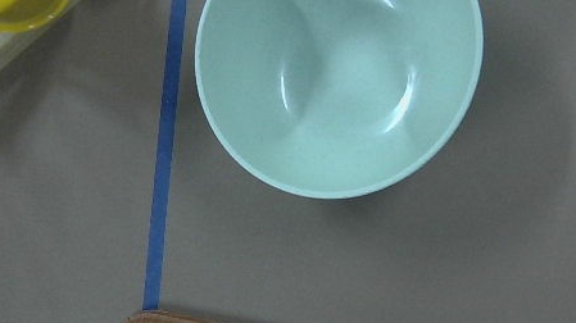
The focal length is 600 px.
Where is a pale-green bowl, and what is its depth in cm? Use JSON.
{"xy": [339, 40], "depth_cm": 32.2}
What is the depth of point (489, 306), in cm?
30.4
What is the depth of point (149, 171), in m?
0.353
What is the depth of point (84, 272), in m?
0.361
